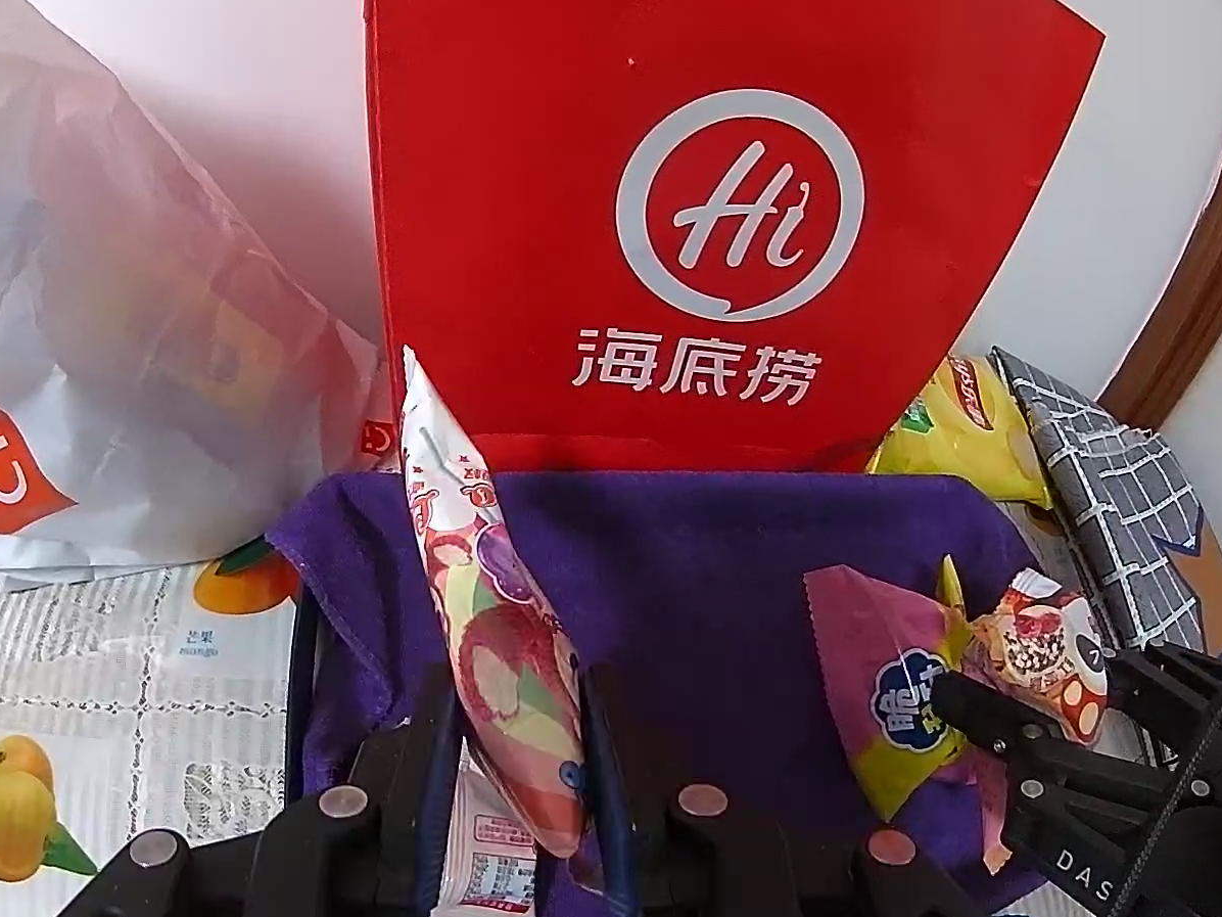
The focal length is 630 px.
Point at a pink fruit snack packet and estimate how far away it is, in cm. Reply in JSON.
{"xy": [509, 649], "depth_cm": 10.3}
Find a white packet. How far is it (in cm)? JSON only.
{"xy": [486, 893], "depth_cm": 16.6}
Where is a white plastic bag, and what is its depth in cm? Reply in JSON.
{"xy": [9, 321], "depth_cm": 11.7}
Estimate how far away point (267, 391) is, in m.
0.21
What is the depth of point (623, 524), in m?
0.26
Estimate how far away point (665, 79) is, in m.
0.13
